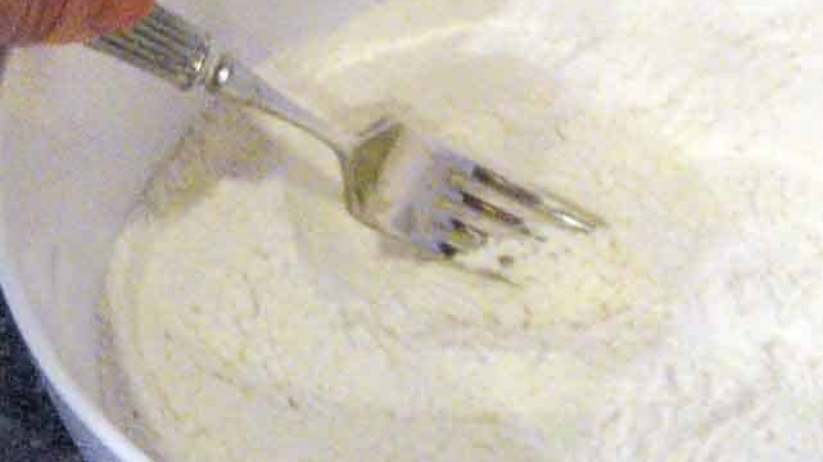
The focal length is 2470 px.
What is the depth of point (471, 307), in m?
0.520
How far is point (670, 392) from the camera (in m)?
0.500
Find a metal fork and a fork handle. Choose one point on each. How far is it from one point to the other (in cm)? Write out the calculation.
Metal fork: pixel (369, 158), depth ≈ 53.3 cm
Fork handle: pixel (209, 69), depth ≈ 49.7 cm
Gap across the image ≈ 3.5 cm
Depth gap = 53.3 − 49.7 = 3.6 cm
Straight-line distance = √(gap across the image² + depth gap²) = √(3.5² + 3.6²) = 5.0 cm
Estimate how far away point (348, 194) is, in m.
0.534
